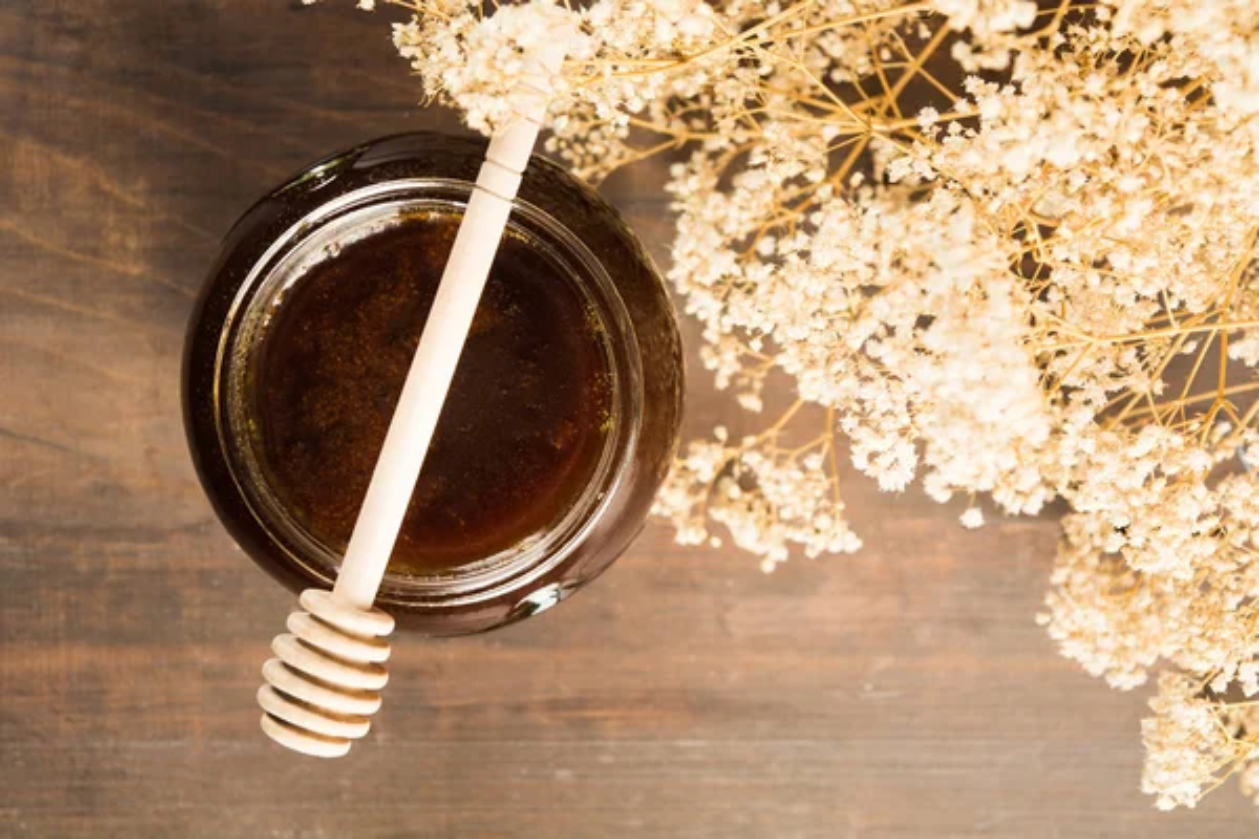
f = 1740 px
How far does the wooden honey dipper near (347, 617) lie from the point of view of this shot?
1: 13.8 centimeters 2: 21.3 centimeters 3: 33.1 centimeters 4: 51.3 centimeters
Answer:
3: 33.1 centimeters
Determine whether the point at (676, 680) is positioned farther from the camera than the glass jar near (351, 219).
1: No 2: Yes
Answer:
2: Yes
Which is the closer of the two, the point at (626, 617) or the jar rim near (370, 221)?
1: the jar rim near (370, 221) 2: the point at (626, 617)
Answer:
1: the jar rim near (370, 221)
